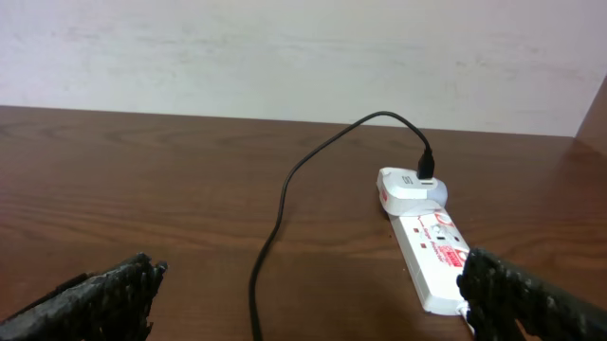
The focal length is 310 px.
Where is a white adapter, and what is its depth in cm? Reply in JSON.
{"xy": [434, 249], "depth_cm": 30.3}
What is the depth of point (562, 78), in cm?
56.8
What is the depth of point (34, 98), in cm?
60.6
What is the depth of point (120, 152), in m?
0.48
